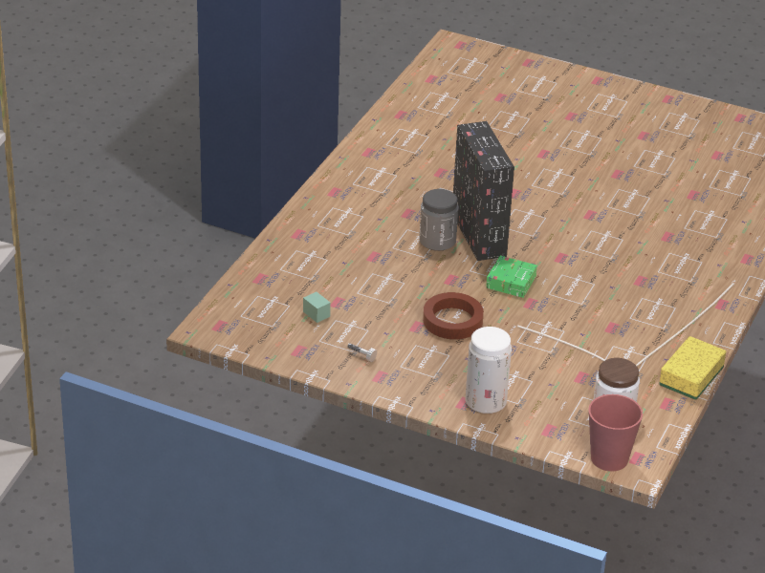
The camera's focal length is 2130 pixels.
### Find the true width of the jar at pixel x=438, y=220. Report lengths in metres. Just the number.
0.07

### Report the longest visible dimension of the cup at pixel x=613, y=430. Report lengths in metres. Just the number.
0.13

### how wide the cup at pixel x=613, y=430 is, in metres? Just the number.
0.08

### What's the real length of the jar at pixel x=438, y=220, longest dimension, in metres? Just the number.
0.12

